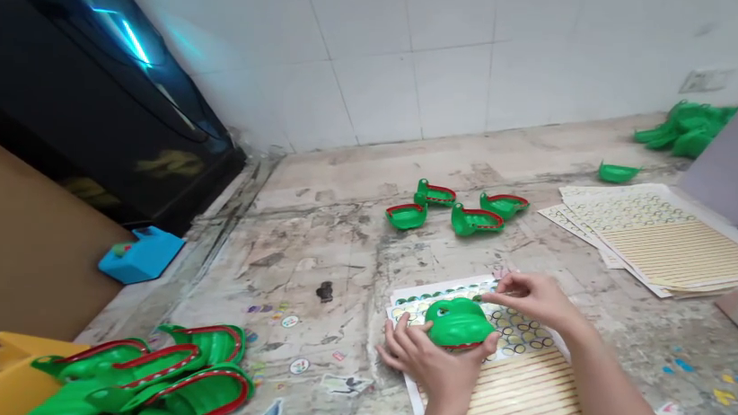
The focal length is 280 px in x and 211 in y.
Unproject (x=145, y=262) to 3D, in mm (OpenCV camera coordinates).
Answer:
(-434, 154, 636)

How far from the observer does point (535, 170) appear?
77.8 cm

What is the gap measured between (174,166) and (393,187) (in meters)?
0.677

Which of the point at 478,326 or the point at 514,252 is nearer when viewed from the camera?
the point at 478,326

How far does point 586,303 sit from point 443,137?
100.9 cm

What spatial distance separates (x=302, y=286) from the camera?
51.8cm

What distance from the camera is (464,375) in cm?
24.9

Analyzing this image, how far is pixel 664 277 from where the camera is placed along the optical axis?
344 mm

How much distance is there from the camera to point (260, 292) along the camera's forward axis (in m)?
0.528

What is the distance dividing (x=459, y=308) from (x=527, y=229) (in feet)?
1.027

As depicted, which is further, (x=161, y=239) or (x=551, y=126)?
(x=551, y=126)

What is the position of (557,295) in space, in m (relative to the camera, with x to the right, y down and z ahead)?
(0.215, 0.130, 0.269)

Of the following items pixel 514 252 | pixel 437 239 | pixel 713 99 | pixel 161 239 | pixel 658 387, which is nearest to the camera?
pixel 658 387

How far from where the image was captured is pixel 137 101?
93.4cm

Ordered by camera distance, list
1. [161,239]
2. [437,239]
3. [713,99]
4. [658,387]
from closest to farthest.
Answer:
[658,387]
[437,239]
[161,239]
[713,99]

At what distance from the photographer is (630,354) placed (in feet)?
0.848

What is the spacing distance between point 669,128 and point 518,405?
1.106m

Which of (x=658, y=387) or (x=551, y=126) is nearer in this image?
(x=658, y=387)

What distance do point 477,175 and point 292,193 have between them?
54.5 cm

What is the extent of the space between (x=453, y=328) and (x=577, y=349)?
5.16 inches

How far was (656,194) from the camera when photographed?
21.61 inches

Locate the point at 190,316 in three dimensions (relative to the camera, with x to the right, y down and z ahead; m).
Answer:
(-0.303, 0.251, 0.511)

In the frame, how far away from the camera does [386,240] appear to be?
23.34 inches
